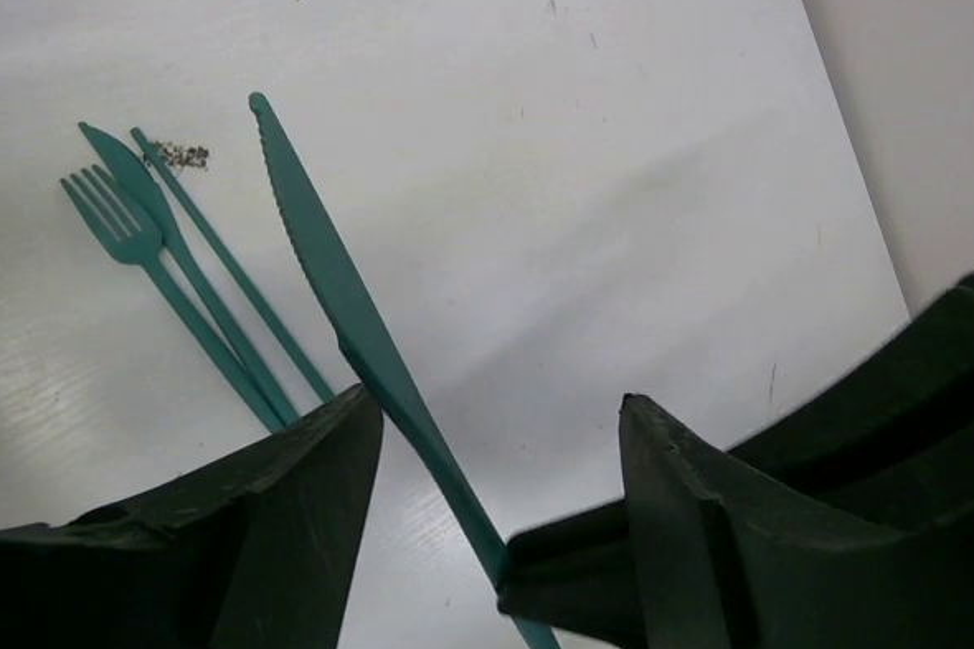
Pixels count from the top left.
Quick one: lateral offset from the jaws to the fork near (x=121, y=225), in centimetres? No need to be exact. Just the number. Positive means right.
-18
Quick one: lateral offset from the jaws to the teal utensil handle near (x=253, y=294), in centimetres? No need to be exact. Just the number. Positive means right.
-13
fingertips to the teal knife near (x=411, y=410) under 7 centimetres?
yep
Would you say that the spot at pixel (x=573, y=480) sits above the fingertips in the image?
nope
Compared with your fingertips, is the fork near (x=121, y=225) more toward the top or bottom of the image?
top
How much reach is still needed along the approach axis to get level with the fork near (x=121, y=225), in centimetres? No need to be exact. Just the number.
14
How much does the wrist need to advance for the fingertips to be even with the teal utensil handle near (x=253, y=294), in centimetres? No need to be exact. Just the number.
13
